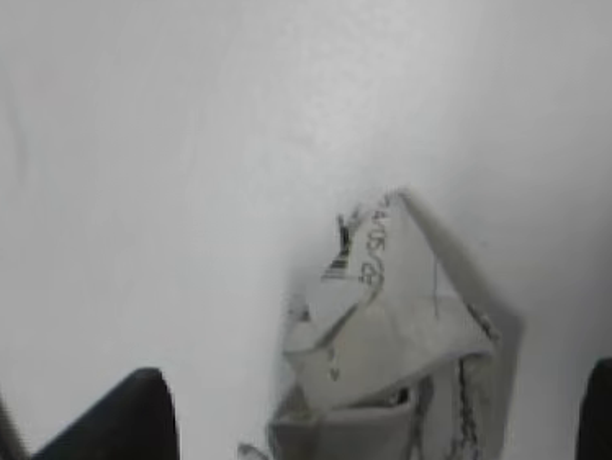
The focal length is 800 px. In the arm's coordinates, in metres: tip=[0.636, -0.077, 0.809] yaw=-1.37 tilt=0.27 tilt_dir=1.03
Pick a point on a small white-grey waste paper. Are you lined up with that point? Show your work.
Small white-grey waste paper: pixel (375, 432)
Spot straight below the gripper: (387, 409)
Error right in the image ≈ -0.002 m
Error up in the image ≈ -0.004 m
Image right, in the arm's axes = (cos(yaw), sin(yaw)) = (cos(-1.37), sin(-1.37)) = (0.199, -0.980)
Image up, in the arm's axes = (-sin(yaw), cos(yaw)) = (0.980, 0.199)
Move = error right × image right + error up × image up = -0.002 × (0.199, -0.980) + (-0.004) × (0.980, 0.199) = (-0.004, 0.001) m
Goal = tip + move = (0.636, -0.077) + (-0.004, 0.001) = (0.632, -0.076) m
Length of the move = √((-0.004)² + 0.001²) = 0.004 m
Lined up (within 0.02 m)? 0.004 < 0.02, so yes
